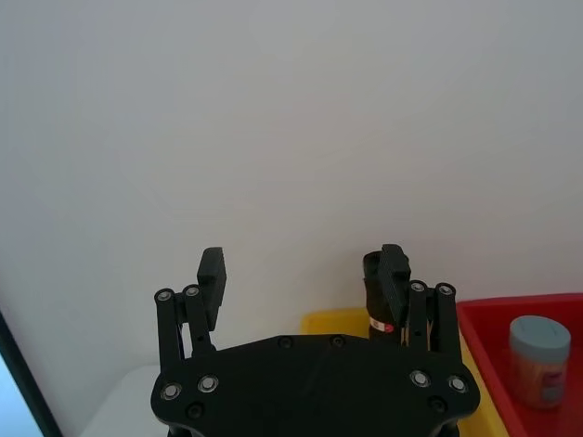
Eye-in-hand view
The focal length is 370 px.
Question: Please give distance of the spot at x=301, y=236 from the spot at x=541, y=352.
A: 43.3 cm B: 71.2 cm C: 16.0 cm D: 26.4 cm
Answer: D

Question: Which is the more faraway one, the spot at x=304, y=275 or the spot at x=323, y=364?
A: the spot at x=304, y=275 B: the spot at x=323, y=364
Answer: A

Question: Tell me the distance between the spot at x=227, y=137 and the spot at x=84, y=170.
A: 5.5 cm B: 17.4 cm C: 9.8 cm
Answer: B

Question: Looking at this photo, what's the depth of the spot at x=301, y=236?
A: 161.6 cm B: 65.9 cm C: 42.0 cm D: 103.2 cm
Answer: C

